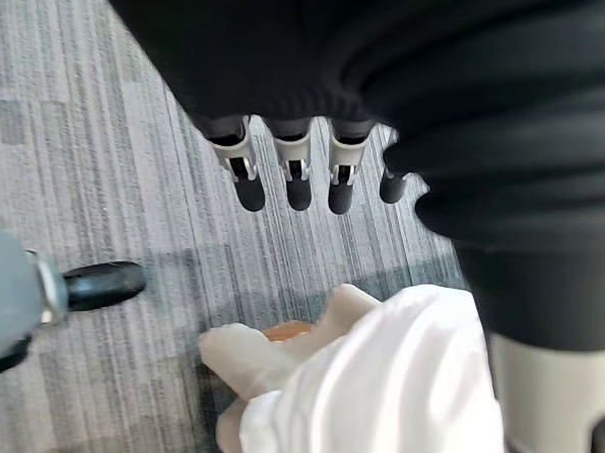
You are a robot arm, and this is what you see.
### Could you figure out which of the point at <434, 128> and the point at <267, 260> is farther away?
The point at <267, 260> lies farther out.

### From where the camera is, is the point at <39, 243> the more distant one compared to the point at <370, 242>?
nope

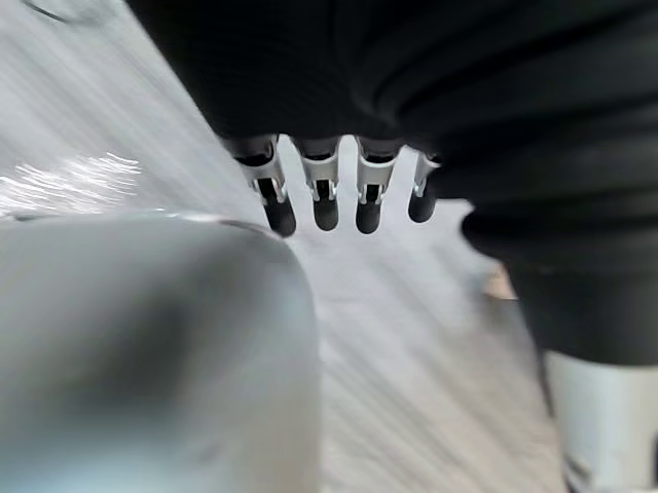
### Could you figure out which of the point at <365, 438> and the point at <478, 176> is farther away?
The point at <365, 438> lies farther out.

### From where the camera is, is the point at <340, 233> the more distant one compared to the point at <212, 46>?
yep

